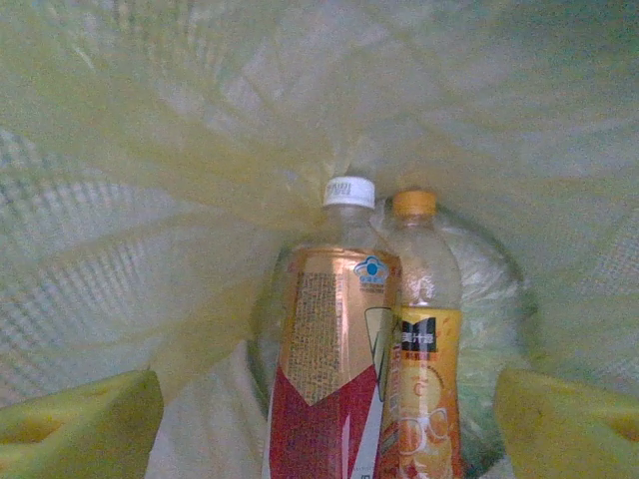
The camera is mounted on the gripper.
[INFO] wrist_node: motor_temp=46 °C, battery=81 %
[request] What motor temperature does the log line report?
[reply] The log line reports a motor temperature of 46 °C.
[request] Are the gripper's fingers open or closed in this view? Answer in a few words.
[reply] They are open
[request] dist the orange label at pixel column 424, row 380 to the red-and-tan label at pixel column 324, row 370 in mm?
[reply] 77 millimeters
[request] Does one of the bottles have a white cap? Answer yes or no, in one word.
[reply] Yes
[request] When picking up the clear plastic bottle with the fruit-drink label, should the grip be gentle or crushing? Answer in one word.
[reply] Gentle
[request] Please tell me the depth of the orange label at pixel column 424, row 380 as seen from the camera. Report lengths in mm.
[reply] 229 millimeters
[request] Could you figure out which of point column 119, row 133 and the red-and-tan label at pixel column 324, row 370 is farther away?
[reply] the red-and-tan label at pixel column 324, row 370
